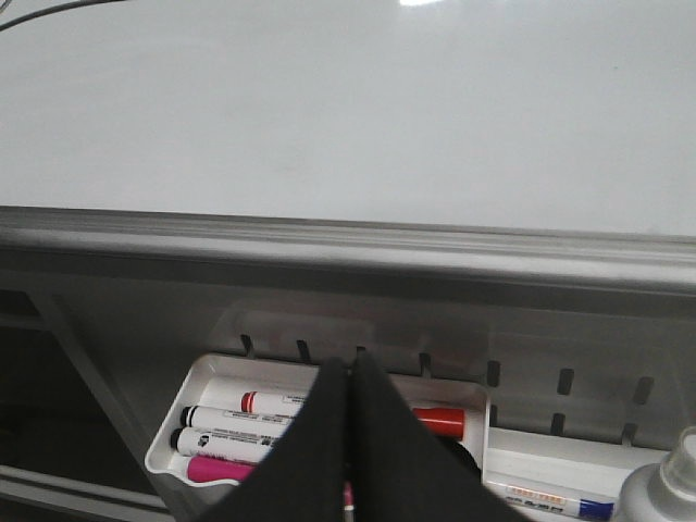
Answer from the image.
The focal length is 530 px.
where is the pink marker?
in the white tray on the left

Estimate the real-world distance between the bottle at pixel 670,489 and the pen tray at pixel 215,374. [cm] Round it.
27 centimeters

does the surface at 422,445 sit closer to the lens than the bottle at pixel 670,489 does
yes

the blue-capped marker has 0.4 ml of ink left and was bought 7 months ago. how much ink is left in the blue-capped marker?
0.4 ml

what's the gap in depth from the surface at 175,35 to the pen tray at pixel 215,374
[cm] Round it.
11 centimeters

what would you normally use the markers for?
they're used for writing or drawing on a whiteboard.

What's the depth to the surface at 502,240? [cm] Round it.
21 centimeters

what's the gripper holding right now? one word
nothing

